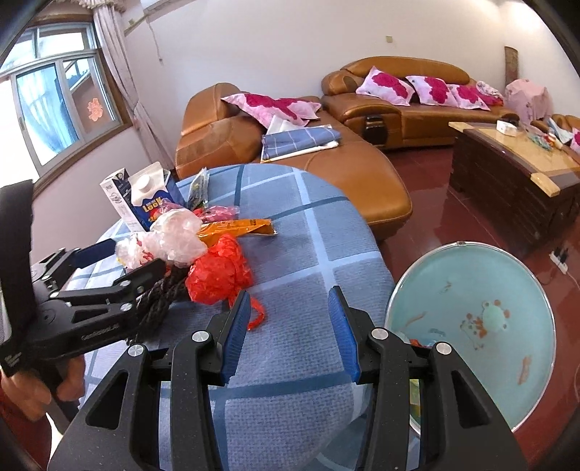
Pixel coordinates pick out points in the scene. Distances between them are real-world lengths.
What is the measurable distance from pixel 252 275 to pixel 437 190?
1444 mm

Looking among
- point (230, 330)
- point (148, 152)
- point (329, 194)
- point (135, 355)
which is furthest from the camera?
point (148, 152)

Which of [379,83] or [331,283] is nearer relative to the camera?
[331,283]

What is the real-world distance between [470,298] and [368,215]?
504 mm

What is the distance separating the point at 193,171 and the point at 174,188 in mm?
762

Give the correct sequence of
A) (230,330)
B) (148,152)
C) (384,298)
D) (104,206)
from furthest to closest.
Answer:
(148,152) → (104,206) → (384,298) → (230,330)

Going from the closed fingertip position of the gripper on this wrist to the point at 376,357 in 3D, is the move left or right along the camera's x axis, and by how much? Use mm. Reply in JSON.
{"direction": "right", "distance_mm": 31}

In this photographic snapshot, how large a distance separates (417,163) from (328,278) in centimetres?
172.5

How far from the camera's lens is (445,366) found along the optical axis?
5.3 cm

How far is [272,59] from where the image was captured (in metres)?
1.807

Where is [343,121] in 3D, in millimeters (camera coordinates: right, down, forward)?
(421, -874, 1482)

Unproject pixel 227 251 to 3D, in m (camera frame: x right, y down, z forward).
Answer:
(-0.057, 0.014, 0.210)

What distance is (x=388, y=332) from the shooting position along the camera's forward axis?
0.247ft

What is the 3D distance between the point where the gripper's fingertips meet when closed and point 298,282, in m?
0.079

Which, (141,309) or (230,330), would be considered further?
(141,309)

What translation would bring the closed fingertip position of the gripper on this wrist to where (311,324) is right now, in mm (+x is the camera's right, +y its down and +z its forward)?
(19, 33, 41)

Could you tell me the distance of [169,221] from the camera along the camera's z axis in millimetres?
150

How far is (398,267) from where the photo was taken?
0.893m

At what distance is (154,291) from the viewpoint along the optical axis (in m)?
0.199

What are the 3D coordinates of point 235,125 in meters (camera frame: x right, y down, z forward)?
(-0.278, -0.604, 1.073)

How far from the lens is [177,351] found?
0.213 ft

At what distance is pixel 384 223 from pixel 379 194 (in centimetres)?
10.1

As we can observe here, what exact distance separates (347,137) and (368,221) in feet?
1.849

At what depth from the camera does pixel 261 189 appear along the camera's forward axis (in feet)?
1.170

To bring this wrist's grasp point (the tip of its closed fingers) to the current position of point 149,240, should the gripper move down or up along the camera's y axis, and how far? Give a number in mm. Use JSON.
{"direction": "up", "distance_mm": 34}

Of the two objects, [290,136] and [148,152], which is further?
[148,152]

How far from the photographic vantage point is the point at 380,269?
19.5 cm
